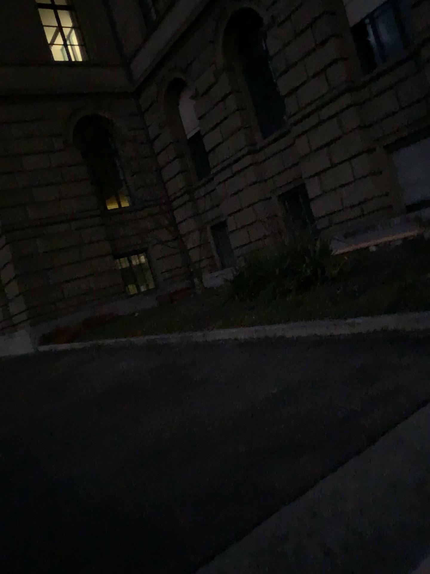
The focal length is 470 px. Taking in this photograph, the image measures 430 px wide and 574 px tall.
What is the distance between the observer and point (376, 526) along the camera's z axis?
4.85 ft

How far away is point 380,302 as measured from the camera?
4410 millimetres

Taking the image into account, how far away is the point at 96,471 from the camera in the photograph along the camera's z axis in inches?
106

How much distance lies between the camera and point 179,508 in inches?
77.0

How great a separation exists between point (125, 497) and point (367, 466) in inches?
44.0

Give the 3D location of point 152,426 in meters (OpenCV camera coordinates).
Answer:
(-0.42, 1.00, 3.26)

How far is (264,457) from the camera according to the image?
2223 mm

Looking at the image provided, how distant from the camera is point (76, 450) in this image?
3.20 meters

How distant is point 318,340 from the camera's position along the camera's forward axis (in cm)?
443

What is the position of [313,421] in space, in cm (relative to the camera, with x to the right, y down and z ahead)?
(52, 74, 249)

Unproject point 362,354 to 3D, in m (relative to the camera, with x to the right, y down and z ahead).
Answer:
(1.10, 0.54, 3.51)

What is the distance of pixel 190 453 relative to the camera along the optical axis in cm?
256

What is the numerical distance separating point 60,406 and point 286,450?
10.6ft

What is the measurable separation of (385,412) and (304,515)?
86cm

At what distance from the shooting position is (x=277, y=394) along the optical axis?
3.14 meters
